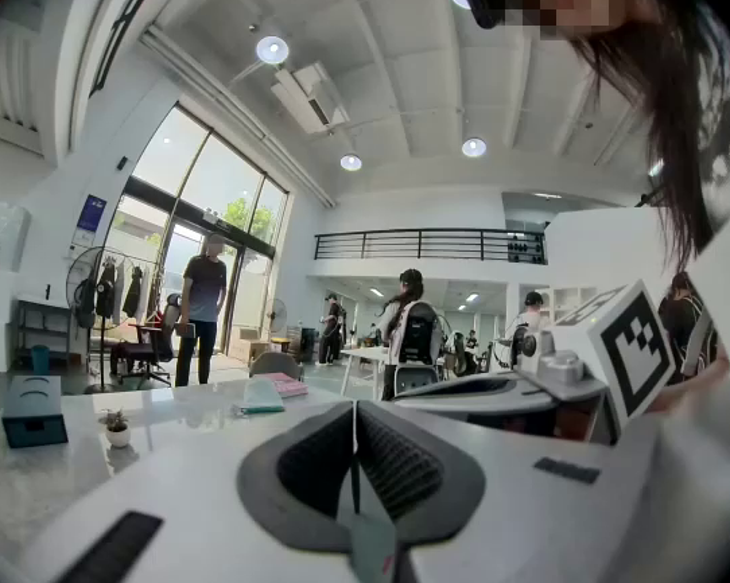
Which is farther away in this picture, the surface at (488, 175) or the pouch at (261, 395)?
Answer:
The surface at (488, 175).
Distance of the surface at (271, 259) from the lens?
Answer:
Approx. 4.64 m.
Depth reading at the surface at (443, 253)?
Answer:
Approx. 4.63 m.
